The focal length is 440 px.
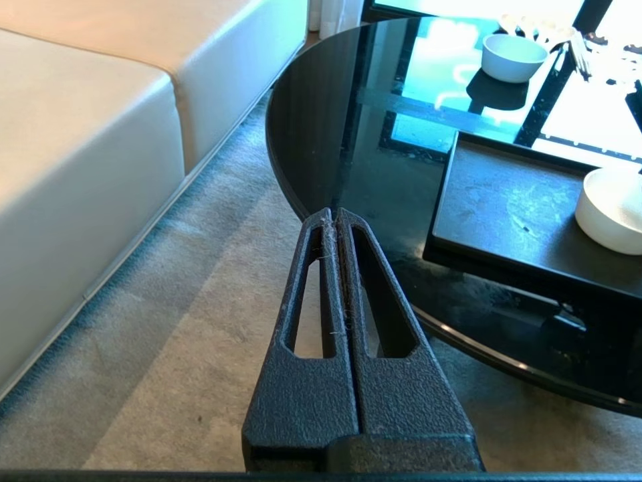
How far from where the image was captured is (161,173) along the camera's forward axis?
91.1 cm

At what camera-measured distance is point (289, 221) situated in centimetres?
116.0

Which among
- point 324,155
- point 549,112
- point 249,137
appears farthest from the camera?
point 249,137

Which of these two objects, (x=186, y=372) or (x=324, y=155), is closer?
(x=324, y=155)

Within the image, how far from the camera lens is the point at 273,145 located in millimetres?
637

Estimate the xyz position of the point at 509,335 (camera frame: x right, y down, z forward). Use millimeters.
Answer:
(190, 95, 452)

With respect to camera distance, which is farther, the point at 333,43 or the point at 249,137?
the point at 249,137

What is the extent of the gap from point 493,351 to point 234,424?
1.732 feet

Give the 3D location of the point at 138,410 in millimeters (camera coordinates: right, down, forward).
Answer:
(-336, 311, 780)

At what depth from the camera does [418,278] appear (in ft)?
1.619

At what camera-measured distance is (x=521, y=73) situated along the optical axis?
2.729 ft

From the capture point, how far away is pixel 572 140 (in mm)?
726

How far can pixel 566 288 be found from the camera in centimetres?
49.6

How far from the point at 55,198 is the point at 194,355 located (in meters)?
0.408

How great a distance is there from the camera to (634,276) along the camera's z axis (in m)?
0.518

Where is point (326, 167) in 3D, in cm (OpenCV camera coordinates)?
(0.6, -10.2, 61.6)

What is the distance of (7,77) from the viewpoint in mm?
731

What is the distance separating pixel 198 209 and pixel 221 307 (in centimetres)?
32.2

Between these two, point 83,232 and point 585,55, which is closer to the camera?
point 83,232

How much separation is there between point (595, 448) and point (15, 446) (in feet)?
3.412

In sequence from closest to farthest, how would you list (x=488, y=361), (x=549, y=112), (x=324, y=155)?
(x=488, y=361) → (x=324, y=155) → (x=549, y=112)

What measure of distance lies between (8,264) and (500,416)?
0.872m

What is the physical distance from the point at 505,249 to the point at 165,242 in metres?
0.809
